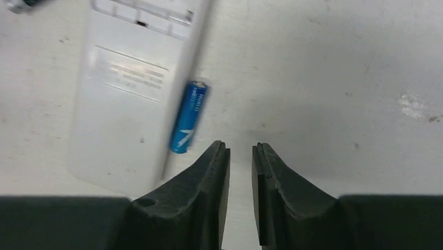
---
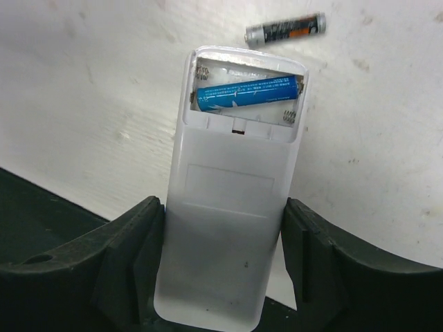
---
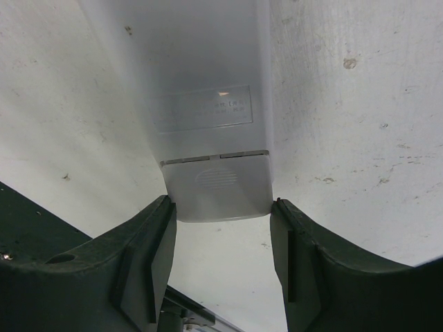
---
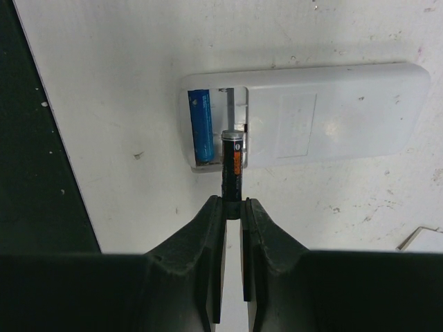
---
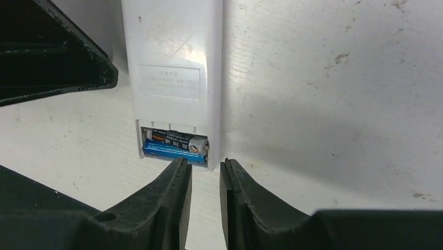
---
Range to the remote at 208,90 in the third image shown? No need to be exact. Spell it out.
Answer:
four inches
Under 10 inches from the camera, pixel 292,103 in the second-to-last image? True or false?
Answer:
true
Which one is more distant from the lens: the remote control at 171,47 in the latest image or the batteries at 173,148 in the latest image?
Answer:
the batteries
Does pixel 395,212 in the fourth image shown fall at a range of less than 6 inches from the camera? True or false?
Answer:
false
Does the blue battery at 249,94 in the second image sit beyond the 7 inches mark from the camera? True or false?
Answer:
false
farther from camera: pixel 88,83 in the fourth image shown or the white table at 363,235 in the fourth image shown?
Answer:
the white table at 363,235 in the fourth image shown
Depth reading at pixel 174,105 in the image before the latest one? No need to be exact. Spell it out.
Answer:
six inches
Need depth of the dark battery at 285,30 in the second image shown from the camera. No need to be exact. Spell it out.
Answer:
six inches
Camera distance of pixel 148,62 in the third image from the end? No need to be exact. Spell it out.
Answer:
four inches
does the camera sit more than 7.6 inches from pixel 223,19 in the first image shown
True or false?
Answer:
false
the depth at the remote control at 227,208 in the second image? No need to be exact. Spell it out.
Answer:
five inches
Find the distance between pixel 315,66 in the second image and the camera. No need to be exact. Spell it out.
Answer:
seven inches
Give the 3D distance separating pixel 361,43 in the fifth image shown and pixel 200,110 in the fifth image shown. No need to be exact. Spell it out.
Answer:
four inches
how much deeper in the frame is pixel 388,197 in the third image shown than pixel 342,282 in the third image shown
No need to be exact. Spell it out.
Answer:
five inches
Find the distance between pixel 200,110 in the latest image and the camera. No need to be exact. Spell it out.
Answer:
six inches
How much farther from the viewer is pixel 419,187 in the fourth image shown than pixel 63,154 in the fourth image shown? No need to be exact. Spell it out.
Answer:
two inches
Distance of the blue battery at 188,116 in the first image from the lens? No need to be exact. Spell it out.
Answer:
seven inches
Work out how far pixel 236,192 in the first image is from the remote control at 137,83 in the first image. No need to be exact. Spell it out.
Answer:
four inches
